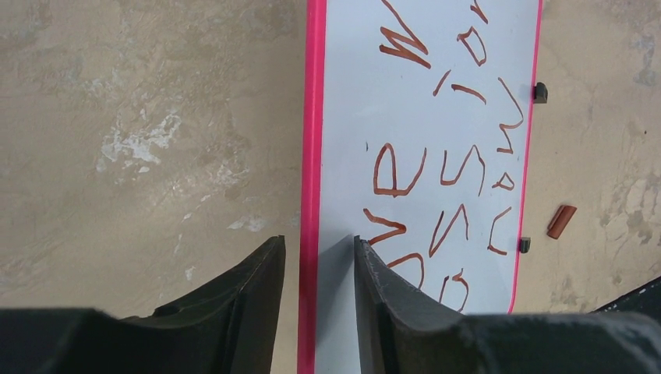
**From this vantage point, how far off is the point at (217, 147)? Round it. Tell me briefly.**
The scene depth at the point at (217, 147) is 29 centimetres.

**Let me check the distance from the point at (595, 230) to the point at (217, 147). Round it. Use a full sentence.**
The point at (595, 230) and the point at (217, 147) sit about 43 centimetres from each other.

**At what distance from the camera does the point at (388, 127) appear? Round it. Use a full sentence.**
From where the picture was taken, the point at (388, 127) is about 16 centimetres away.

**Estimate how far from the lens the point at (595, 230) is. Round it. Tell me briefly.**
The depth of the point at (595, 230) is 39 centimetres.

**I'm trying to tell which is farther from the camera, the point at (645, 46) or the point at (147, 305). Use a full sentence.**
When the point at (645, 46) and the point at (147, 305) are compared by camera distance, the farther is the point at (645, 46).

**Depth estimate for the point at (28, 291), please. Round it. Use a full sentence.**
In this image, the depth of the point at (28, 291) is roughly 27 centimetres.

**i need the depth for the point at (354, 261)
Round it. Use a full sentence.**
From where the picture was taken, the point at (354, 261) is about 14 centimetres away.

